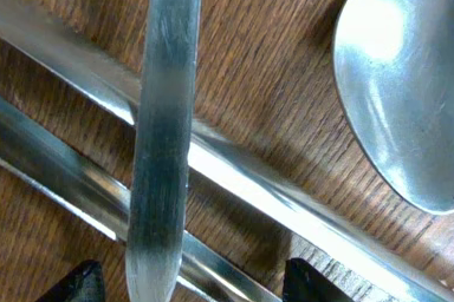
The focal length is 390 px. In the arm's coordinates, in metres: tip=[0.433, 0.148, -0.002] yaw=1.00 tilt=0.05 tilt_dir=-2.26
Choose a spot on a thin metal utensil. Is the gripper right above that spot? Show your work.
Thin metal utensil: pixel (169, 59)
Spot straight below the gripper: (192, 279)
Offset right in the picture ≈ -0.003 m
Offset up in the picture ≈ 0.057 m
Picture right, in the arm's axes = (cos(yaw), sin(yaw)) = (cos(1.00), sin(1.00)) = (0.540, 0.841)
Picture up, in the arm's axes = (-sin(yaw), cos(yaw)) = (-0.841, 0.540)
Move = offset right × picture right + offset up × picture up = -0.003 × (0.540, 0.841) + 0.057 × (-0.841, 0.540) = (-0.050, 0.028) m
Target = tip + move = (0.433, 0.148) + (-0.050, 0.028) = (0.383, 0.176) m
Distance to move = √((-0.050)² + 0.028²) = 0.057 m
Lined up (within 0.02 m)? 0.057 ≥ 0.02, so no
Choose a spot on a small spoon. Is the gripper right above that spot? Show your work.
Small spoon: pixel (414, 59)
Spot straight below the gripper: (192, 279)
Offset right in the picture ≈ 0.040 m
Offset up in the picture ≈ 0.056 m
Picture right, in the arm's axes = (cos(yaw), sin(yaw)) = (cos(1.00), sin(1.00)) = (0.540, 0.841)
Picture up, in the arm's axes = (-sin(yaw), cos(yaw)) = (-0.841, 0.540)
Move = offset right × picture right + offset up × picture up = 0.040 × (0.540, 0.841) + 0.056 × (-0.841, 0.540) = (-0.025, 0.064) m
Target = tip + move = (0.433, 0.148) + (-0.025, 0.064) = (0.408, 0.212) m
Distance to move = √((-0.025)² + 0.064²) = 0.069 m
Lined up (within 0.02 m)? 0.069 ≥ 0.02, so no
